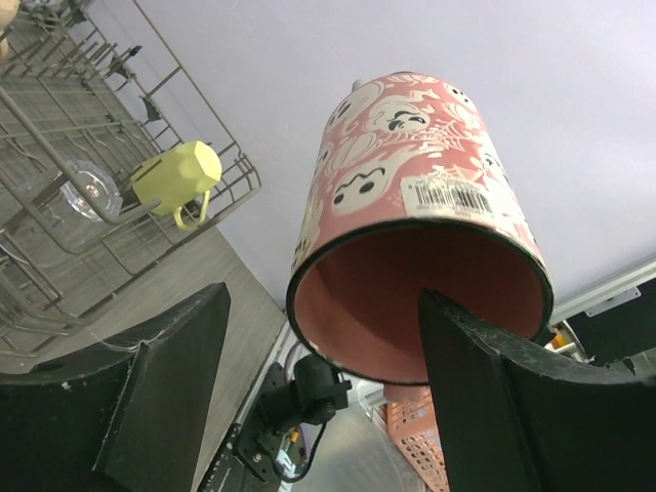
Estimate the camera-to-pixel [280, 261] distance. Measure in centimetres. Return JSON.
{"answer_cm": 88.0}

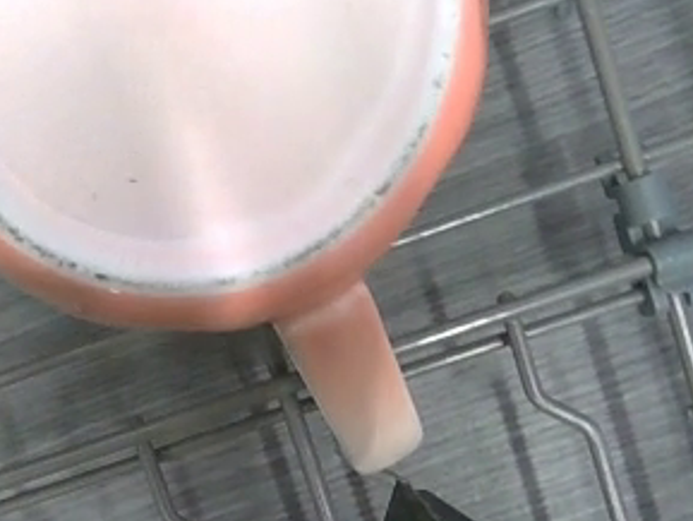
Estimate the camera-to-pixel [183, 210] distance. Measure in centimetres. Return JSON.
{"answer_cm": 12.0}

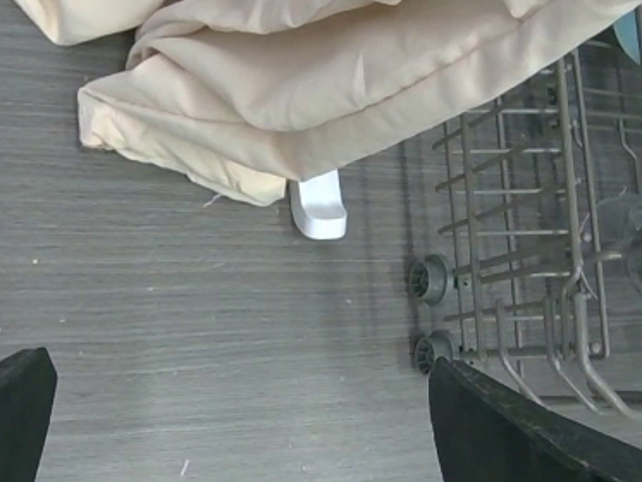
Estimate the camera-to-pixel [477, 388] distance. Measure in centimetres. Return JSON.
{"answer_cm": 12.4}

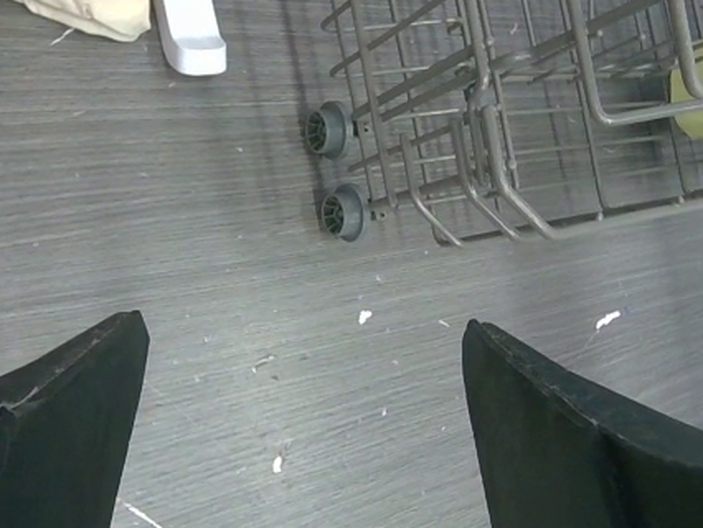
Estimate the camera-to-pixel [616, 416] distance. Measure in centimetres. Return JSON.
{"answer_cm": 9.2}

